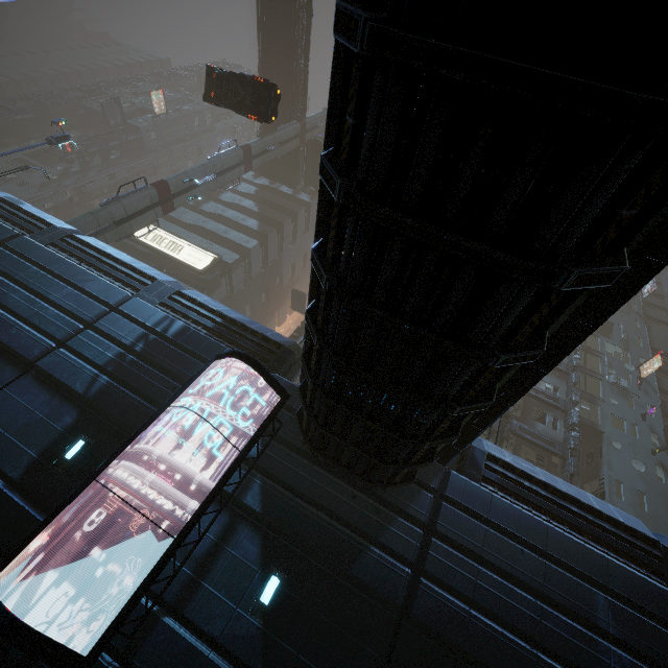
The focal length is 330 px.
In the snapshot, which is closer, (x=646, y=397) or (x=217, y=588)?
(x=217, y=588)

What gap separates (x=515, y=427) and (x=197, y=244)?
101 ft

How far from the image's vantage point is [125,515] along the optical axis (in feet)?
25.9

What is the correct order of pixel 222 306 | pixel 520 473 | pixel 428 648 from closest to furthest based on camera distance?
pixel 428 648 → pixel 520 473 → pixel 222 306

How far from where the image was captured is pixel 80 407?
30.9 feet

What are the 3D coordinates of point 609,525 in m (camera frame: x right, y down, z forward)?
(7.84, 5.46, 9.52)

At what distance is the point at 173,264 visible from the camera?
30.8 m

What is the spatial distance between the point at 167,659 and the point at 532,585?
801cm

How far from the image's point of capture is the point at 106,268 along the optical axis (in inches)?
527

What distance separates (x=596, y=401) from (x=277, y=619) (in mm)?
31243

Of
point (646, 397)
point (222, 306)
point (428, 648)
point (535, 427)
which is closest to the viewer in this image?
point (428, 648)

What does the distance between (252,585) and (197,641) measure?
1.29 meters

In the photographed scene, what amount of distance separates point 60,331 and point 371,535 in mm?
11180

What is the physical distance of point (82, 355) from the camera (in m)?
10.3

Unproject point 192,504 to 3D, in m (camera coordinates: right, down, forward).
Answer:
(-3.48, 4.20, 8.23)

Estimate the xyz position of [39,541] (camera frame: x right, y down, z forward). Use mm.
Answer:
(-6362, 4471, 7207)

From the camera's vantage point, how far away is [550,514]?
9.74m

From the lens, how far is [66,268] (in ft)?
41.0

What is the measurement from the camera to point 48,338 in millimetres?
10703

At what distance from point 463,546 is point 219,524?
19.7ft

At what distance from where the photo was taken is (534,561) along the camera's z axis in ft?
27.0

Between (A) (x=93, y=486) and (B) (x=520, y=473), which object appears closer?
(A) (x=93, y=486)

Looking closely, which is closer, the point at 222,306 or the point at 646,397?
the point at 222,306
